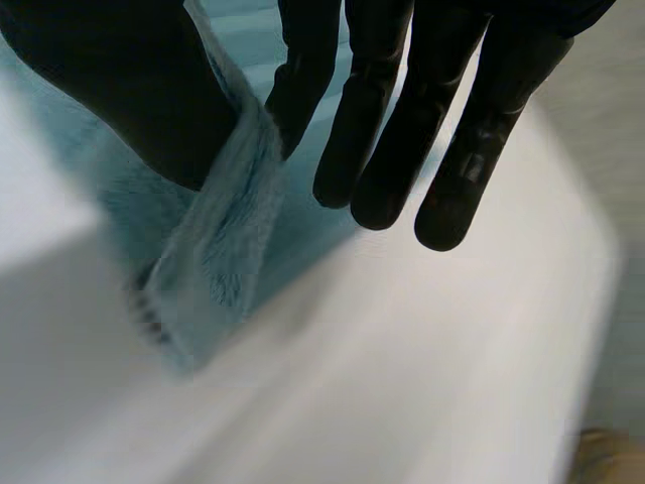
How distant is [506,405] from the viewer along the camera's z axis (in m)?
0.315

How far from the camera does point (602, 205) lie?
593mm

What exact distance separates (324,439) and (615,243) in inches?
22.82

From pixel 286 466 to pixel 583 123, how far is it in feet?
1.979

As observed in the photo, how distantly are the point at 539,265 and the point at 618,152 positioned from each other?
274 mm

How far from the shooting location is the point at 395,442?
0.242 meters

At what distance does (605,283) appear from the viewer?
51.2 centimetres

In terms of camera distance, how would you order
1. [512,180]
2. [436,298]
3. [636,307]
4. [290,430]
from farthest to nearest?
[636,307]
[512,180]
[436,298]
[290,430]

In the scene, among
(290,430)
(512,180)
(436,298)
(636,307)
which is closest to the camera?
(290,430)

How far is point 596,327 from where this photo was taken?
45.4 centimetres

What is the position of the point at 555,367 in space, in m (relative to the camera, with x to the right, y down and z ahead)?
(0.226, 0.123, 0.376)

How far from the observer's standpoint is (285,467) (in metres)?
0.201

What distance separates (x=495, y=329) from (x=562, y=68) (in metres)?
0.426

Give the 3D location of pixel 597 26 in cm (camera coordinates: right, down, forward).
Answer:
(35.8, -27.3, 50.6)

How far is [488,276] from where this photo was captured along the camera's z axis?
0.353m

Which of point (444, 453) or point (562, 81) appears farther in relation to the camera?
point (562, 81)

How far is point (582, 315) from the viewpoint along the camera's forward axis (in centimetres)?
44.3

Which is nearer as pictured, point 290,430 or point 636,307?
point 290,430

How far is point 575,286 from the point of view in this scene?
0.454m

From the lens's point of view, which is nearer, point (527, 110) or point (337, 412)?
point (337, 412)

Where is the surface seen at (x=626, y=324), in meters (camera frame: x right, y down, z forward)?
(0.507, 0.141, 0.649)

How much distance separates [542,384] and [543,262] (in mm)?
134

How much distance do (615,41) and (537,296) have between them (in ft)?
1.195
